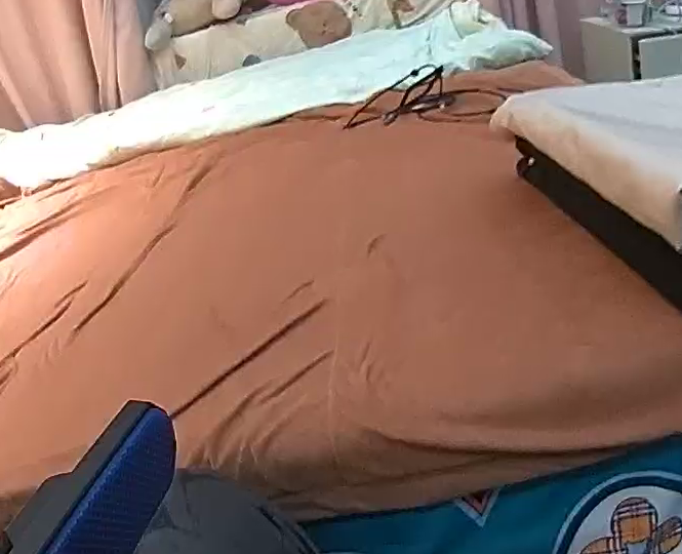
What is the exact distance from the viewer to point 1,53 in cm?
177.3

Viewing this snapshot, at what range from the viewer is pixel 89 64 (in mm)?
1840

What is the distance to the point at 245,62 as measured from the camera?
2.000 meters

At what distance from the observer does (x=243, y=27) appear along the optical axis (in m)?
1.972

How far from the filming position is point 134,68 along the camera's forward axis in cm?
188.7

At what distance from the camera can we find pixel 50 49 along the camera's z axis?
1.797 meters

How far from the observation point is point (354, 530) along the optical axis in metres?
0.429

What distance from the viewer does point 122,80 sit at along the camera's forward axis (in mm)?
1867
